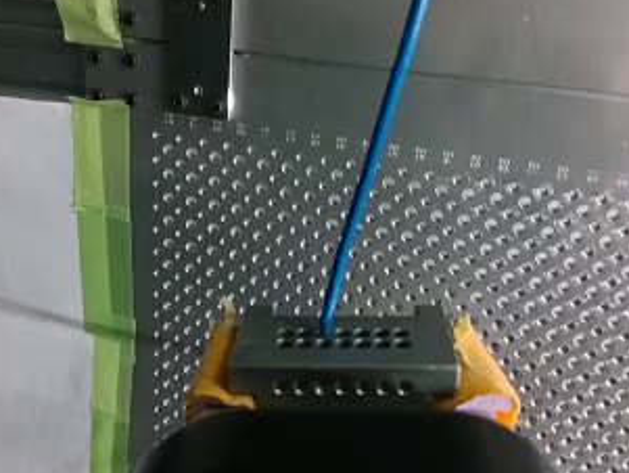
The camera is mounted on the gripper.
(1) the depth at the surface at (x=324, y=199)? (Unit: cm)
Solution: 49.1
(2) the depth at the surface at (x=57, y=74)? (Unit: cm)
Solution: 51.6
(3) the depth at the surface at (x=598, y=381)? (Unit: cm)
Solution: 48.0
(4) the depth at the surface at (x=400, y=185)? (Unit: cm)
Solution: 47.3
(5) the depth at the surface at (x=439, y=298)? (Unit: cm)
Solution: 49.3
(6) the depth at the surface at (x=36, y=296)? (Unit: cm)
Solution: 59.3
